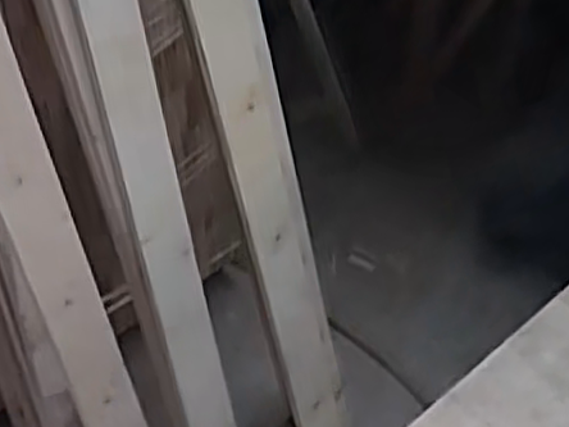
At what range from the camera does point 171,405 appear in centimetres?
127.0

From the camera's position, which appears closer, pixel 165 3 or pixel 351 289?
pixel 165 3

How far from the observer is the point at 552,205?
1721 mm

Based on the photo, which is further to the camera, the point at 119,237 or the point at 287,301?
the point at 287,301

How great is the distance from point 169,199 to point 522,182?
90.0 centimetres

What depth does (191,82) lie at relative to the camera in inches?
53.00

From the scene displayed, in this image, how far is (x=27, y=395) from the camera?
118.4 cm

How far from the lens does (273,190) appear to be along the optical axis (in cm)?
120.0

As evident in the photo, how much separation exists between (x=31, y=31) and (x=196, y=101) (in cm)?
38.2

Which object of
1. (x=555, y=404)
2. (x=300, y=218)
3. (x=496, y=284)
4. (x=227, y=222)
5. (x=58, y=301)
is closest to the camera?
(x=555, y=404)

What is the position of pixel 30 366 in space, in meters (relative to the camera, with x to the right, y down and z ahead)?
(-0.307, 0.186, 1.128)

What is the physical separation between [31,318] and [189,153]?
45.6 centimetres

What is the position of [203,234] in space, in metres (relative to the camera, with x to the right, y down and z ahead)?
(-0.135, 0.035, 1.535)

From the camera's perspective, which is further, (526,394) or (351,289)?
(351,289)

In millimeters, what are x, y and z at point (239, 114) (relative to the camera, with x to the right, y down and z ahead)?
(-54, -118, 1101)

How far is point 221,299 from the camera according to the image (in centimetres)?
164.7

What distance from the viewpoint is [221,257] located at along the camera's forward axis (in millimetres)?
1631

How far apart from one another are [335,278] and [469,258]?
0.879 ft

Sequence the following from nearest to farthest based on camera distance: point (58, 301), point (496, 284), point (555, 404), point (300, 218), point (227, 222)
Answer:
point (555, 404) < point (58, 301) < point (300, 218) < point (227, 222) < point (496, 284)

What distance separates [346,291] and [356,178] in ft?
0.906

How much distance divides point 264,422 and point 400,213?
0.517 meters

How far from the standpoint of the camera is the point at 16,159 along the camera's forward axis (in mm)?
950

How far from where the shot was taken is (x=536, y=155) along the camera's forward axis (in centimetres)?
178.4
